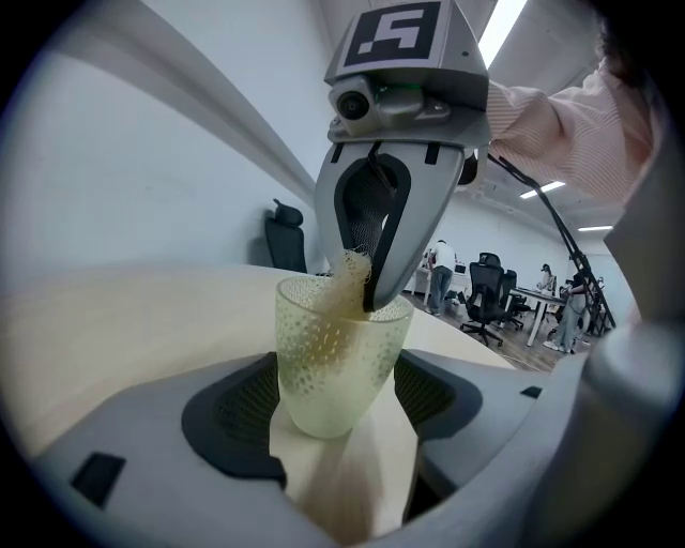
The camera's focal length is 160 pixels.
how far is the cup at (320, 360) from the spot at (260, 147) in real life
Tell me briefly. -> 116.4 cm
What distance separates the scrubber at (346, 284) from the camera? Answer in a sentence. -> The scrubber at (346, 284) sits about 9.9 cm away.
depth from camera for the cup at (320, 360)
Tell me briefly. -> Looks like 6.8 cm.
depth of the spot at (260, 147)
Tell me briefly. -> Approximately 77.3 cm.
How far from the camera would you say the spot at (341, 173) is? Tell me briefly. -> Depth: 11.3 cm.
